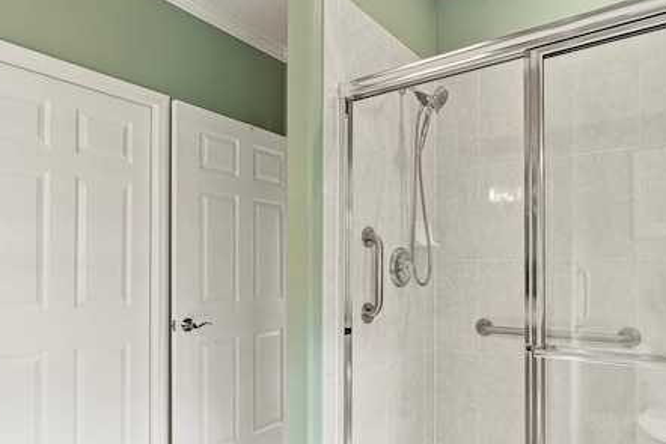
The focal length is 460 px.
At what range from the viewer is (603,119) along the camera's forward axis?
4.52ft

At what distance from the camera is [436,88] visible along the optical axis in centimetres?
185

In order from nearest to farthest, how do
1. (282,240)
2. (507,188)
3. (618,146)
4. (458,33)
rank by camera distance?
1. (618,146)
2. (507,188)
3. (458,33)
4. (282,240)

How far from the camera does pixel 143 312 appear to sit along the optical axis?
239 cm

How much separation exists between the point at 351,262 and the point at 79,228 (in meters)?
1.27

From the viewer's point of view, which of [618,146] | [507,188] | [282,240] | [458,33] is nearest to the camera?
[618,146]

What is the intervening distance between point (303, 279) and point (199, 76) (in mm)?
1563

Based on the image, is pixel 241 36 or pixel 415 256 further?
pixel 241 36

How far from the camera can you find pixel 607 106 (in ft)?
4.49

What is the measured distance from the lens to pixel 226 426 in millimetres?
2519

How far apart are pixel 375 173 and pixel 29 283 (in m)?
1.50

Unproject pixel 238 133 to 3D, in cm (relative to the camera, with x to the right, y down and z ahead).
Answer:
(-52, -50, 274)

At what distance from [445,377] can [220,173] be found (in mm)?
1609

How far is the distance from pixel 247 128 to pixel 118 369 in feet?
4.77

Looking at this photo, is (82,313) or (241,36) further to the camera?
(241,36)

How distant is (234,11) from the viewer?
9.04 feet

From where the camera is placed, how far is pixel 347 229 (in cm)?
178

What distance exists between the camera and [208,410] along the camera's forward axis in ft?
8.02

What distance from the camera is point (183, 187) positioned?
97.0 inches

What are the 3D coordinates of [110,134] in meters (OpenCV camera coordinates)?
(-1.03, -0.40, 2.34)

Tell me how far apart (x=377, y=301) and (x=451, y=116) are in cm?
86

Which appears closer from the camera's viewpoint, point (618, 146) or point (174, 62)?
point (618, 146)

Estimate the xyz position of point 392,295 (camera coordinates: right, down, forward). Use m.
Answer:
(0.26, 0.32, 1.93)
